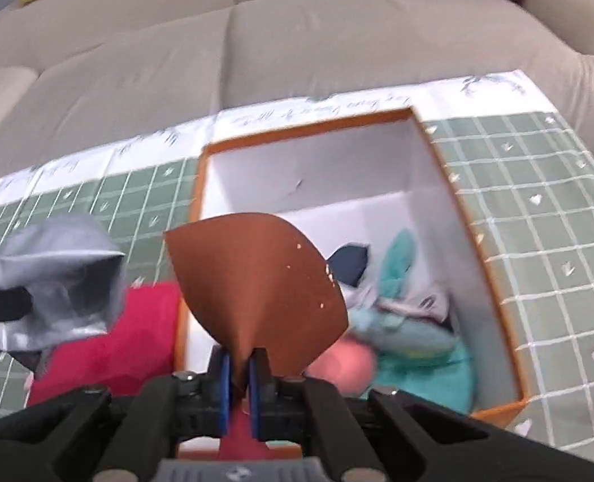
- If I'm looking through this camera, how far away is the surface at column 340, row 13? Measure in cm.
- Looks like 80.4 centimetres.
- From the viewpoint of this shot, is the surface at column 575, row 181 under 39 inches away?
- yes
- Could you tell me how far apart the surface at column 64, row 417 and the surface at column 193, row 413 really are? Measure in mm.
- I get 29 millimetres.
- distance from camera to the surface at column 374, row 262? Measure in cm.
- 40.9 centimetres from the camera.
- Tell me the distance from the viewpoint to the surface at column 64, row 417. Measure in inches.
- 2.6 inches.
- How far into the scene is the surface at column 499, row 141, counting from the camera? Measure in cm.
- Its depth is about 49.1 centimetres.
